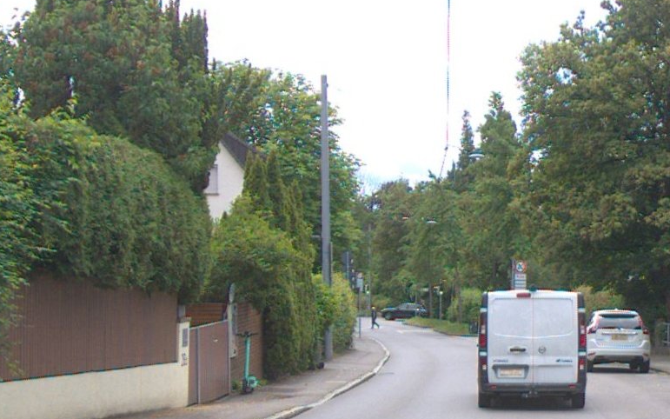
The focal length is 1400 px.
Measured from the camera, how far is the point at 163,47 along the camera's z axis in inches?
840

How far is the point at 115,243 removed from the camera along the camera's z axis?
17526 millimetres

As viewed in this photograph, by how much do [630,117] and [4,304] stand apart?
124 feet

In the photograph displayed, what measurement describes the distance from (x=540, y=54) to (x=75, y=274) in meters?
40.6

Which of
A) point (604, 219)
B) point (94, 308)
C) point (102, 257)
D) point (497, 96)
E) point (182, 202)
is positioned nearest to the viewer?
point (102, 257)

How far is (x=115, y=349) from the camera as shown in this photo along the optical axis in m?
20.0

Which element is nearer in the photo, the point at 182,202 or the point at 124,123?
the point at 182,202

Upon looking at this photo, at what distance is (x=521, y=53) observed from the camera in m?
54.6

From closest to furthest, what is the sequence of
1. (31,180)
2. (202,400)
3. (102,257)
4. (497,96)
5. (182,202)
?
(31,180), (102,257), (182,202), (202,400), (497,96)

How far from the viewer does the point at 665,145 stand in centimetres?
5161

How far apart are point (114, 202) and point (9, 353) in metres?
2.21

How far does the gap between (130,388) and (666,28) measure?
3451 centimetres

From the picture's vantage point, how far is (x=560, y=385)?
883 inches

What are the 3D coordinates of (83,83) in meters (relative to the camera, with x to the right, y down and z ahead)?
(-3.50, -1.67, 20.76)

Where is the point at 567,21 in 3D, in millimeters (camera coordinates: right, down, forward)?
(8836, -6880, 53615)

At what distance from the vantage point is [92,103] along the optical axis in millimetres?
20949

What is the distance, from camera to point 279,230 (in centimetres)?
2963

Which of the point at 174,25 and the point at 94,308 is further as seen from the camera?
the point at 174,25

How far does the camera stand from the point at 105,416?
1940 centimetres

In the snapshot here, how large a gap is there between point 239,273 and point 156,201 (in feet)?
32.0

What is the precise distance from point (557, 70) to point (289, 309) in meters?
21.1

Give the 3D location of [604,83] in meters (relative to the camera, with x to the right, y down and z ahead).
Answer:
(9.30, -4.18, 48.28)

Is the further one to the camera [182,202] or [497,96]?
[497,96]
